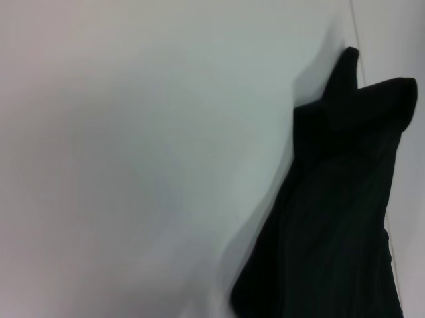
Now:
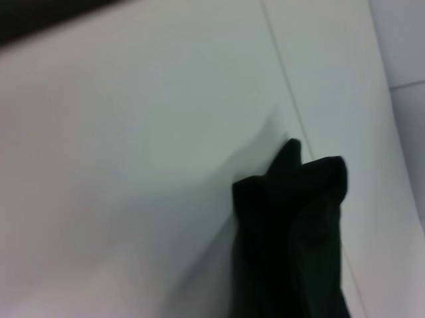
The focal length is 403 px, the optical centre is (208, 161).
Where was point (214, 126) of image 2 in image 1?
out of view
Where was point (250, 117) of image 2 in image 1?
out of view
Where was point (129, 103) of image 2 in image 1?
out of view
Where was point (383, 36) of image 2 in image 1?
out of view
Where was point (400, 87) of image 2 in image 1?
out of view
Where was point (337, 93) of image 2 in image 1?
out of view
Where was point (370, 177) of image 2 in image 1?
[405, 56]
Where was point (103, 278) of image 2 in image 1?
[73, 52]
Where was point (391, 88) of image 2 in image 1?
out of view
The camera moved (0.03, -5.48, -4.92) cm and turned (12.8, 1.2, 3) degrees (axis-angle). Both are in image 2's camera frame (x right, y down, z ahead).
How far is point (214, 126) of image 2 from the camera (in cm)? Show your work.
In image 1: out of view, so can't triangulate
Depth: about 27.3 cm
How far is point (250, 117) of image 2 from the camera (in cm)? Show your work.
In image 1: out of view, so can't triangulate
Depth: about 32.0 cm
